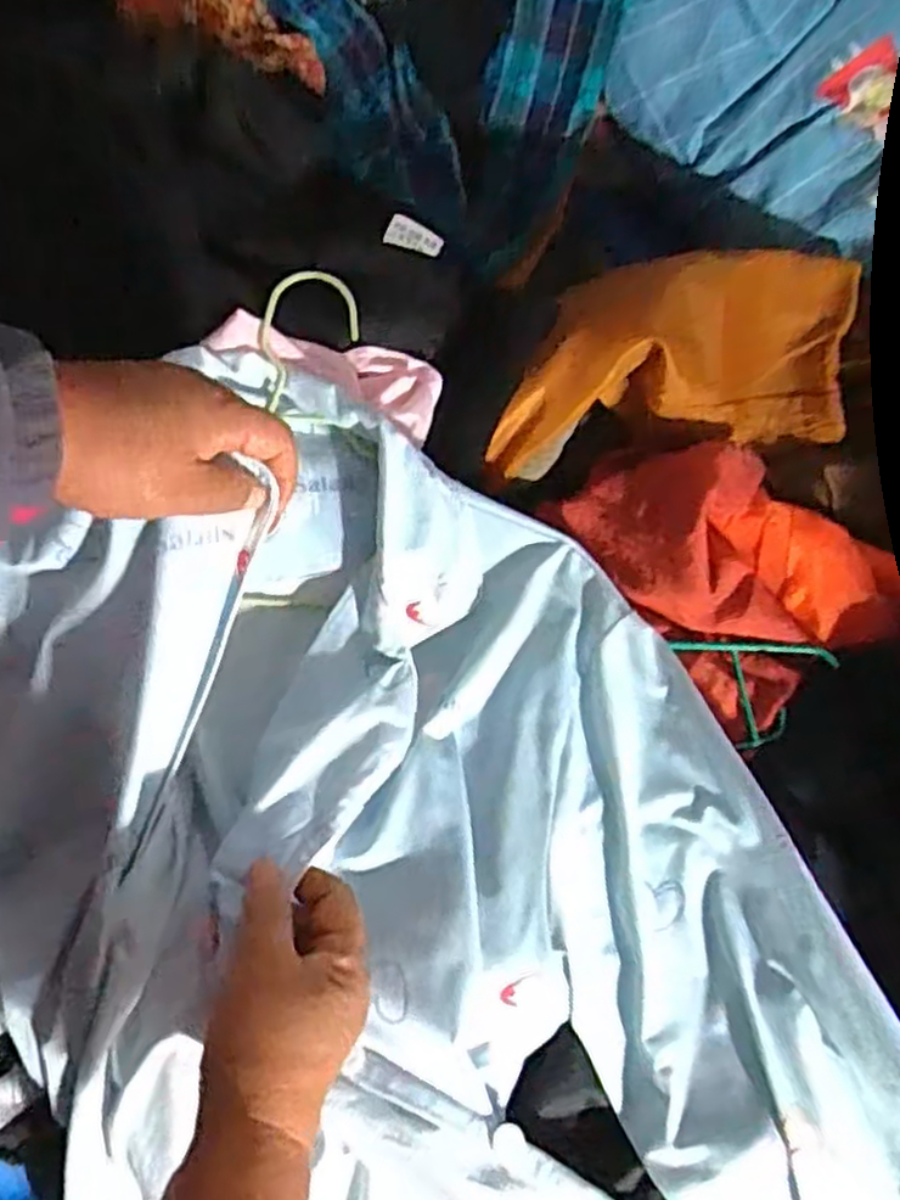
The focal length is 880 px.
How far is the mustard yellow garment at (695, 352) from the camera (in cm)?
55.8
